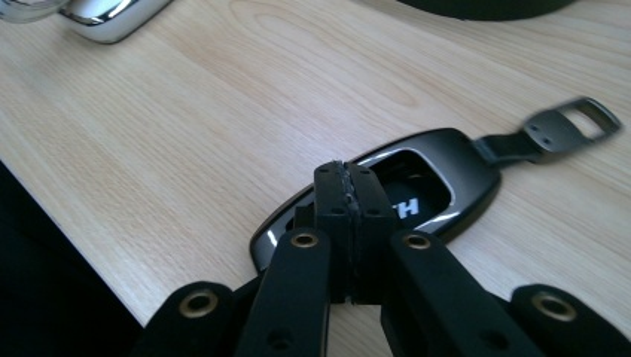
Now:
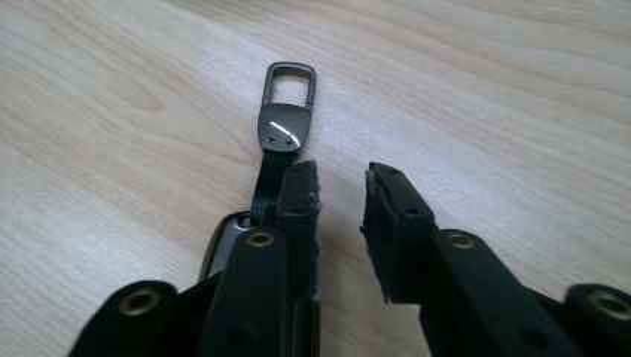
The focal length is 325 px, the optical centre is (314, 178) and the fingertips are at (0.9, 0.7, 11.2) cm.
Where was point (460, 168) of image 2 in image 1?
out of view
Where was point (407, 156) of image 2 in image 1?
out of view
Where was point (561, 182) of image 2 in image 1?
out of view
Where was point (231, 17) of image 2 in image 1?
[474, 42]
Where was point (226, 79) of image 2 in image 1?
[478, 89]
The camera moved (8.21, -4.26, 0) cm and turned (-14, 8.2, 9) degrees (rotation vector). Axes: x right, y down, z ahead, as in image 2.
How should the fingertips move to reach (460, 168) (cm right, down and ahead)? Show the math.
Match in image 1: out of view, so can't triangulate
Depth: about 13.4 cm
Right of the camera = (x - centre x) * depth / focal length = (460 - 314) * 13.4 / 325 = 6.0 cm
Down from the camera = (y - centre y) * depth / focal length = (168 - 178) * 13.4 / 325 = -0.4 cm
From the fingertips = (right, down, depth) - fingertips = (6.0, -0.4, 13.4) - (0.9, 0.7, 11.2) = (5.1, -1.1, 2.2) cm
Between the fingers? no
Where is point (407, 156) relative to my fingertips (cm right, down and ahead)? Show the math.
Match in image 1: out of view, so can't triangulate
Depth: about 13.4 cm
Right of the camera = (x - centre x) * depth / focal length = (407 - 314) * 13.4 / 325 = 3.8 cm
Down from the camera = (y - centre y) * depth / focal length = (156 - 178) * 13.4 / 325 = -0.9 cm
From the fingertips = (right, down, depth) - fingertips = (3.8, -0.9, 13.4) - (0.9, 0.7, 11.2) = (2.9, -1.6, 2.2) cm
Between the fingers? no
